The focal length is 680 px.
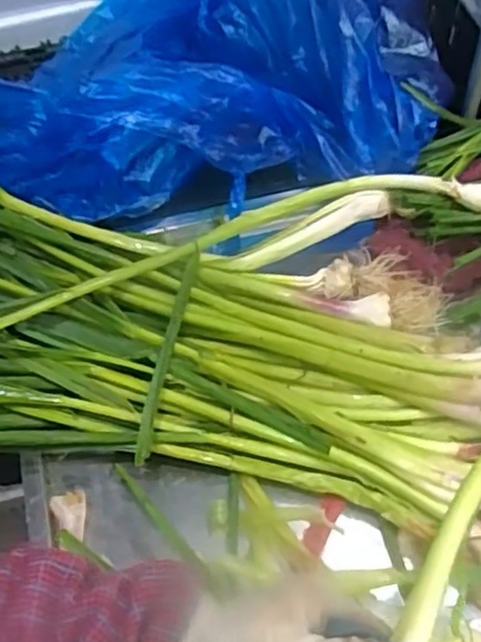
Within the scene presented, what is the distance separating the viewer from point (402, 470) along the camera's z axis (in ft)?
1.799

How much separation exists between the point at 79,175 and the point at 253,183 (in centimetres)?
21.4

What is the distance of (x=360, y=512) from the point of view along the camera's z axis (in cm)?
57.8

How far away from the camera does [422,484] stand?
1.785 ft

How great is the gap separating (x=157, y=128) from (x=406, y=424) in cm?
36.5

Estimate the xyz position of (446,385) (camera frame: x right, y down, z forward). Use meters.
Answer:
(0.174, 0.055, 0.562)

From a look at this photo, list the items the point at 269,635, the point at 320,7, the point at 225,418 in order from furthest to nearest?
1. the point at 320,7
2. the point at 225,418
3. the point at 269,635

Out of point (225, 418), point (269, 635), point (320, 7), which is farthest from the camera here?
point (320, 7)

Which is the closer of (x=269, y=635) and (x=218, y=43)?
(x=269, y=635)

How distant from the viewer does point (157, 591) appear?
344mm

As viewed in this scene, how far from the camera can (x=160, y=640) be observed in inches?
12.60

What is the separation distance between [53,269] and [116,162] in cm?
12.3

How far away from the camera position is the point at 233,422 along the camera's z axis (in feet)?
1.973

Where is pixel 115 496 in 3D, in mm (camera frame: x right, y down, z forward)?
(-113, 162, 611)

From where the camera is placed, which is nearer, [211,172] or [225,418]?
[225,418]

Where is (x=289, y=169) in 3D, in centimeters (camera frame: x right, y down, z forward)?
(5.8, -17.2, 80.3)

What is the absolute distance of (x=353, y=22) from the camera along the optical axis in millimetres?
736

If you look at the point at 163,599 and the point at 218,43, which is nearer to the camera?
the point at 163,599

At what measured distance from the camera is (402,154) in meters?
0.732

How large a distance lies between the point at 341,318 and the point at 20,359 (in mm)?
305

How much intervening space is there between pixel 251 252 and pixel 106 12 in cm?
49.5

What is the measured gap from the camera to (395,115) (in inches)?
28.49

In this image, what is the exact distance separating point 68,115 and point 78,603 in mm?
469
